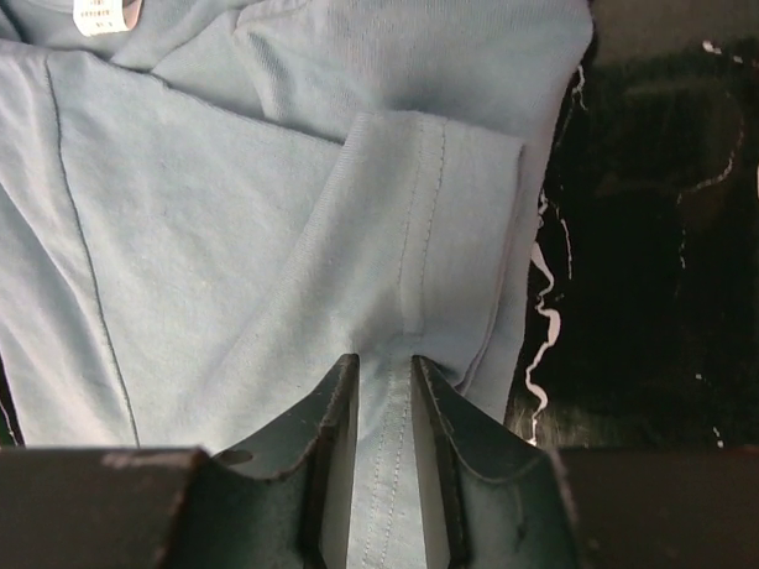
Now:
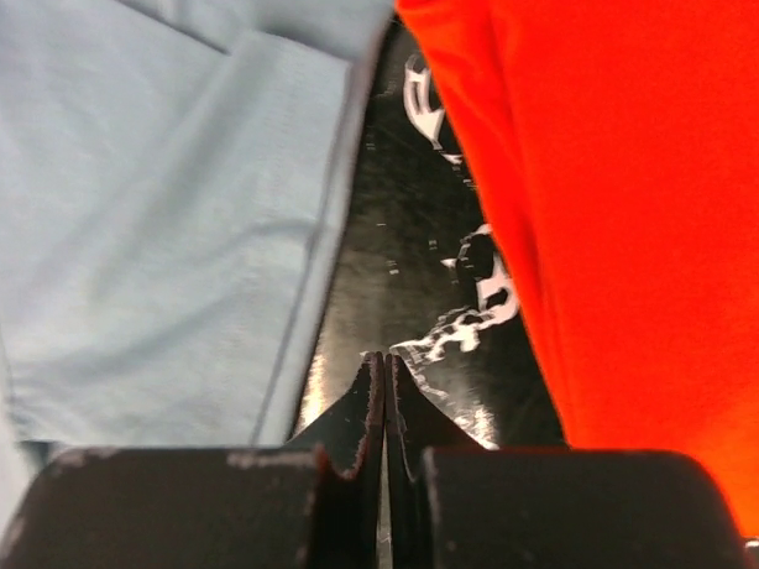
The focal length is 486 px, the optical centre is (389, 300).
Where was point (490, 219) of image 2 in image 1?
out of view
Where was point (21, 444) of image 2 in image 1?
out of view
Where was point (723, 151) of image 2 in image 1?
out of view
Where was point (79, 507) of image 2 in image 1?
on the gripper
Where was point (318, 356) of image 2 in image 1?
hidden
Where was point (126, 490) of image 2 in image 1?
on the gripper
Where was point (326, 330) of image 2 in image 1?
hidden
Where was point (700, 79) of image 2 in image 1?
out of view
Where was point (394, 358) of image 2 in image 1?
on the gripper
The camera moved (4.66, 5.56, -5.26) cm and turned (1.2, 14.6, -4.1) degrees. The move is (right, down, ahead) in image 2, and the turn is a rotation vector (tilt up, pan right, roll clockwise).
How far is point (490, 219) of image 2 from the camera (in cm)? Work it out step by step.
In image 1: out of view, so can't triangulate
Estimated depth ≈ 16.8 cm
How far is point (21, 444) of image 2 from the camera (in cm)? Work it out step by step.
In image 1: out of view, so can't triangulate
Estimated depth ≈ 26.1 cm
